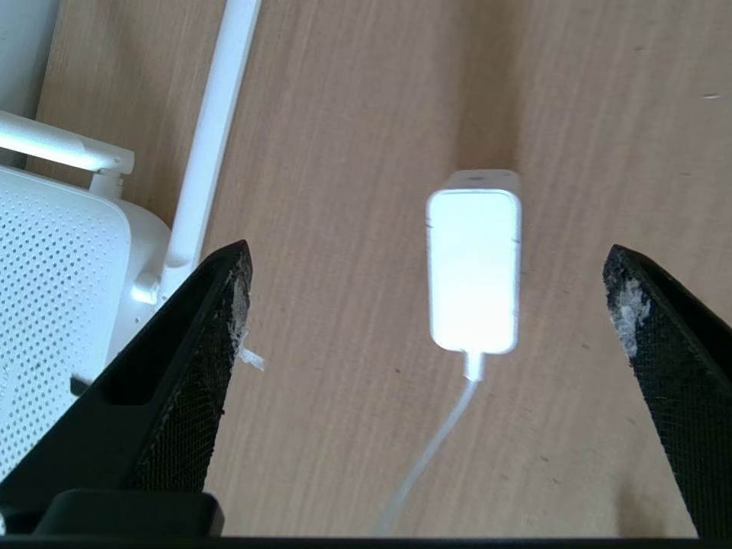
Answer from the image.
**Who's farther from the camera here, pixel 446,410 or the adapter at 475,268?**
Pixel 446,410.

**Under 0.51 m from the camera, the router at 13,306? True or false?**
True.

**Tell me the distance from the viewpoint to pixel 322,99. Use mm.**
About 273 mm.

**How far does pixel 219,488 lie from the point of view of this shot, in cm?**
About 28.5 cm.

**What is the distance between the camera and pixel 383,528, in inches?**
About 9.9 in.

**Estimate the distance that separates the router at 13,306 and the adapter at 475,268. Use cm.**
About 26.1 cm.

